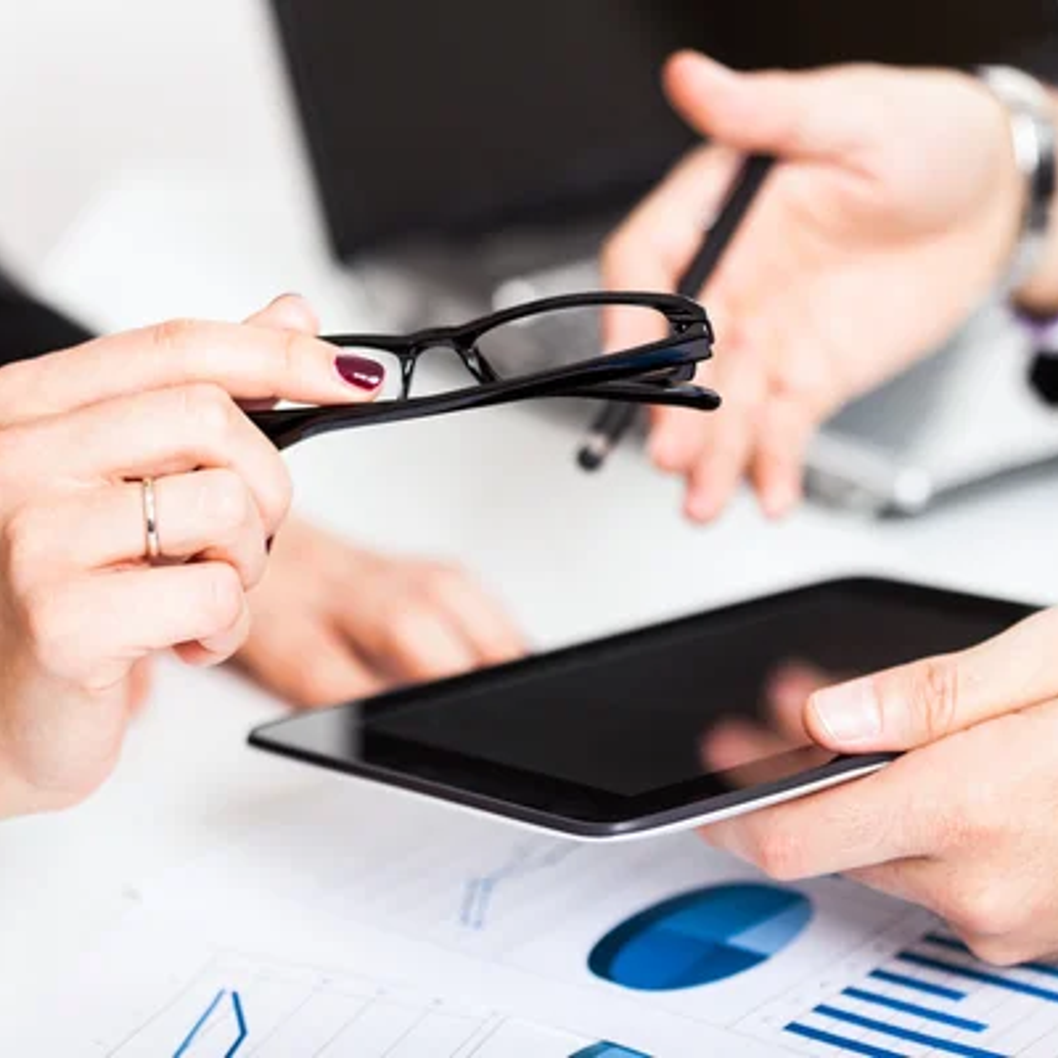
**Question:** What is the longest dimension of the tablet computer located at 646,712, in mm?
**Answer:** It's 214 millimeters long.

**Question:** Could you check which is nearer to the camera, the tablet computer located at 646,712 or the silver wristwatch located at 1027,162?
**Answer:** Pretty sure it's the tablet computer.

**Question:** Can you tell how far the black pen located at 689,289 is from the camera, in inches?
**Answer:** Maybe 36.8 inches.

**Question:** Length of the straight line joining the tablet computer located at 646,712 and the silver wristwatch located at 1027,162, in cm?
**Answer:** About 31.5 centimeters, straight-line.

